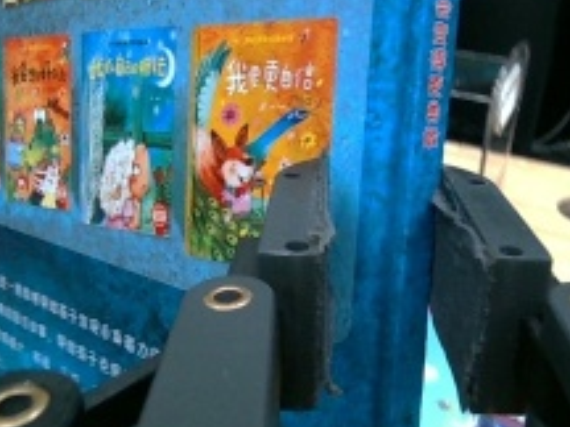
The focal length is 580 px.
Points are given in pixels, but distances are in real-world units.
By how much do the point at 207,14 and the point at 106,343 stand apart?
0.339ft

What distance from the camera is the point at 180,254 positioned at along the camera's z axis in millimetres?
137

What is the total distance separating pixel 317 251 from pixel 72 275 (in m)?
0.132

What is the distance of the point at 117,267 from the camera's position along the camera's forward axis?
16.6 centimetres

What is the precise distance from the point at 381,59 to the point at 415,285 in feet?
0.119

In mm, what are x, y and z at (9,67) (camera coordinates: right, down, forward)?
(-92, -49, 197)

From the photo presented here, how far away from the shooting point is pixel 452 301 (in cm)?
8.5

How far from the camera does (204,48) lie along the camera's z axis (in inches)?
4.81

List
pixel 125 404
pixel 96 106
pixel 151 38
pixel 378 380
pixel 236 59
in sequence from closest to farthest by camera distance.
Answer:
pixel 125 404, pixel 378 380, pixel 236 59, pixel 151 38, pixel 96 106

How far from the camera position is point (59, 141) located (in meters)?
0.180

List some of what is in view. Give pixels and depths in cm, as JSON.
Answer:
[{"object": "book", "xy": [170, 6], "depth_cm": 13.2}]

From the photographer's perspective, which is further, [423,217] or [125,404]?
[423,217]

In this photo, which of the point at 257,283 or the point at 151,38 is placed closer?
the point at 257,283

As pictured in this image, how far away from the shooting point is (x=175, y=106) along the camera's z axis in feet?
0.436

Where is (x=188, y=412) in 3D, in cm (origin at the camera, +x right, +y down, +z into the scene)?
(-0.8, 1.8, 5.3)

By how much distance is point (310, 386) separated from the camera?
75 mm

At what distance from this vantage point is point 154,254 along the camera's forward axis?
0.148 m

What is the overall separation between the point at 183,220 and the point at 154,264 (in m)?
0.022
